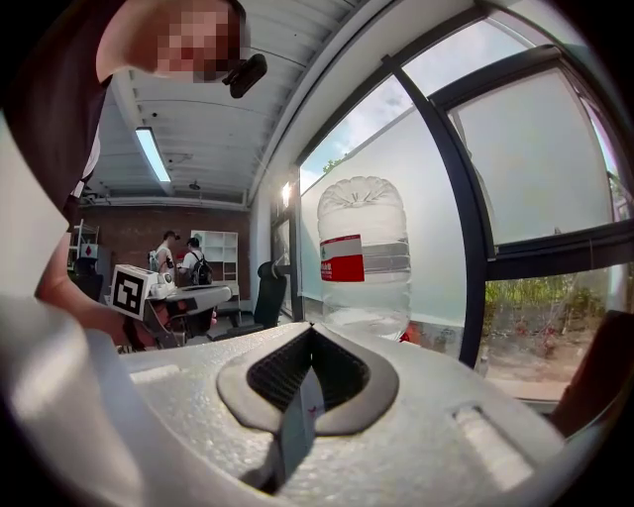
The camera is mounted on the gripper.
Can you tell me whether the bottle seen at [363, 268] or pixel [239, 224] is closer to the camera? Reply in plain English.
In the depth comparison of the bottle seen at [363, 268] and pixel [239, 224], the closer one is the bottle seen at [363, 268].

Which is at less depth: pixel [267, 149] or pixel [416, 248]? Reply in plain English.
In the comparison between pixel [267, 149] and pixel [416, 248], the closer to the camera is pixel [416, 248].

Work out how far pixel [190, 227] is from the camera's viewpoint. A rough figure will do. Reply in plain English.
From where the picture was taken, pixel [190, 227] is about 2739 mm away.

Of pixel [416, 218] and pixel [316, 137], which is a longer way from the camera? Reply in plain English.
Seen from the camera, of pixel [416, 218] and pixel [316, 137] the further one is pixel [316, 137].

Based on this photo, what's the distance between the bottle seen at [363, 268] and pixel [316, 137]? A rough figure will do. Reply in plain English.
The straight-line distance between the bottle seen at [363, 268] and pixel [316, 137] is 1763 mm.

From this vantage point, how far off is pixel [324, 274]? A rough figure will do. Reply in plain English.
The camera sees pixel [324, 274] at a depth of 370 mm.

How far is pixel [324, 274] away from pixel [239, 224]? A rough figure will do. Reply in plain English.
The distance from pixel [324, 274] to pixel [239, 224] is 3511 mm.

